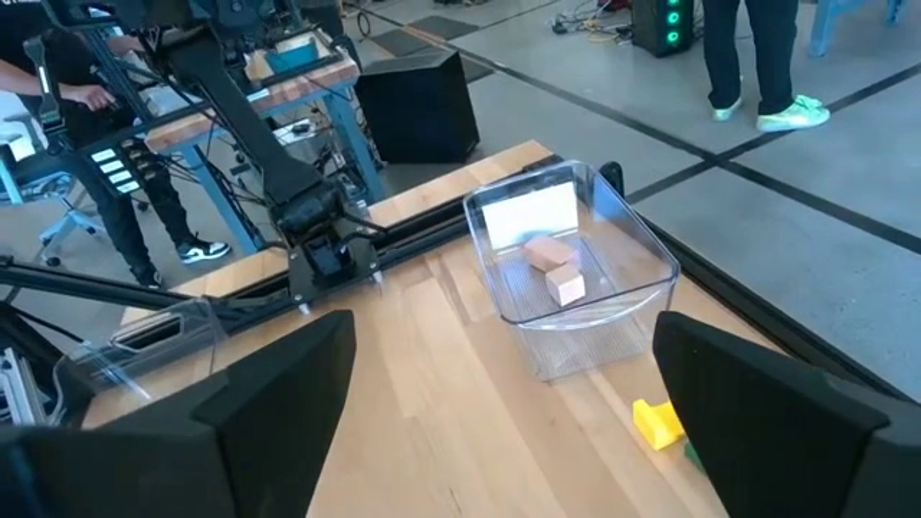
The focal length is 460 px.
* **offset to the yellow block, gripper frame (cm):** right: 14.5; down: 19.4; forward: 19.6
